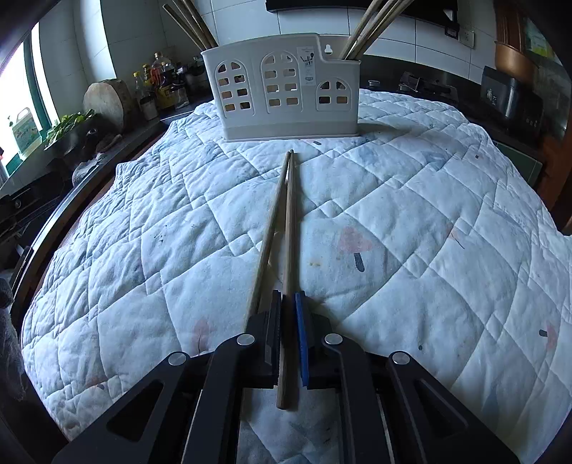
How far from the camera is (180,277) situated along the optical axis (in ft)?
0.48

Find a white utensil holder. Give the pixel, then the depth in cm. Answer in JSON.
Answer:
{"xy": [282, 89], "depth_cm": 21.7}

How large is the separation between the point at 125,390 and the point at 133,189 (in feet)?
0.85

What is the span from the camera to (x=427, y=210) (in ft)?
0.53

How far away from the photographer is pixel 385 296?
0.12 m

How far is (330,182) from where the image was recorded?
7.68 inches

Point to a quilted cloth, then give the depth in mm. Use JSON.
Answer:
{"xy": [429, 214], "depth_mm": 157}

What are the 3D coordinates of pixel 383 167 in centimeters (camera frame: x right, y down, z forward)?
(10.3, -7.9, 20.5)

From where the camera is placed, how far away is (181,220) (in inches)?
7.34

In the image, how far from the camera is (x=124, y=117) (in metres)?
0.58

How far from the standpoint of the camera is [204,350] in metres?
0.11

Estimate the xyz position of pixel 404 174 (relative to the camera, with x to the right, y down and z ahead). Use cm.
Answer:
(12.4, -7.2, 19.6)

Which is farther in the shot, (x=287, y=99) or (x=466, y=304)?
(x=287, y=99)

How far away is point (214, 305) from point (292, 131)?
233 millimetres

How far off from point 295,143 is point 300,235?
0.15 meters

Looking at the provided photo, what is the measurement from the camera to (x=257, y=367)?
0.07 metres

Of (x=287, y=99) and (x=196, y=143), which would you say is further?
(x=196, y=143)

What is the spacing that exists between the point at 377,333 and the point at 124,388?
16.5 cm

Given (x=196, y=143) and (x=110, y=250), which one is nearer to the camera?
(x=110, y=250)
